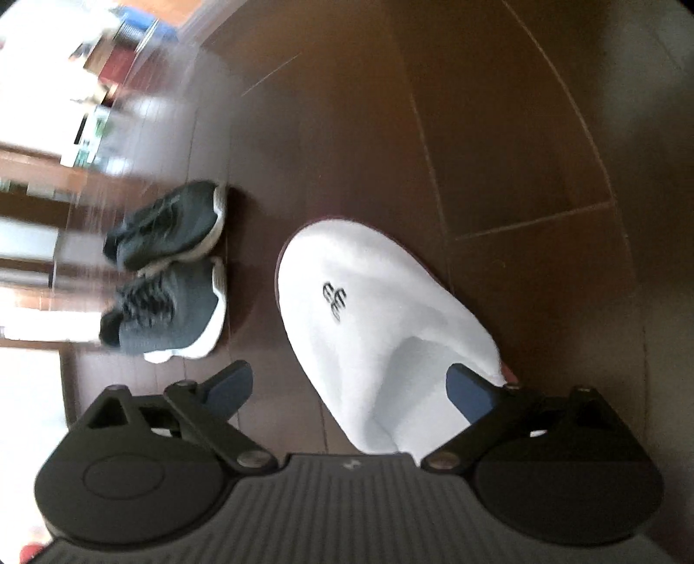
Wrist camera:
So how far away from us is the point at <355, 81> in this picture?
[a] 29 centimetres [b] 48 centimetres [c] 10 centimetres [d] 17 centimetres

a

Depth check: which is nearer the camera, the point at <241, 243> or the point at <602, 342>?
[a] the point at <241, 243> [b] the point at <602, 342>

b

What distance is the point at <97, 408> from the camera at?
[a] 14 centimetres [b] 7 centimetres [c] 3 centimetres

b

